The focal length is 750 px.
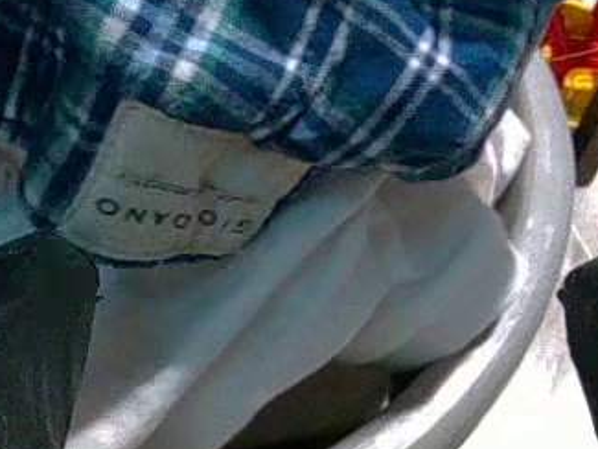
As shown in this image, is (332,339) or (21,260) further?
(332,339)

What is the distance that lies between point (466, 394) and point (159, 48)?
95 millimetres

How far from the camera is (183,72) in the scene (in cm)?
9.6

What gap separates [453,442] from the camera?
146mm

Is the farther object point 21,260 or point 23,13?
point 23,13

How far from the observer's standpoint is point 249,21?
0.101m

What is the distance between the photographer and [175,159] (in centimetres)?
10.8

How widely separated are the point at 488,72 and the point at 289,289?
5.0cm

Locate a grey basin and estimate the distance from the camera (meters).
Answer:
[521, 289], 0.169 meters

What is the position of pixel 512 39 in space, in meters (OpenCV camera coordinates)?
(0.032, -0.028, 0.116)

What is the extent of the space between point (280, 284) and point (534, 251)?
0.242 feet

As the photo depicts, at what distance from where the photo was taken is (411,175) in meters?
0.125

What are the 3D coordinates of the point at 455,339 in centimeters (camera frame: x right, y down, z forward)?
(3.2, 2.4, 15.4)

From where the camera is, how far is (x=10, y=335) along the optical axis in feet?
0.237

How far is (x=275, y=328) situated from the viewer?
133 millimetres

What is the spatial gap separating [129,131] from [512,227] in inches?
4.35

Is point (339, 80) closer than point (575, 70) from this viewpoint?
Yes

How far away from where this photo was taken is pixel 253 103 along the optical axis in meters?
0.100
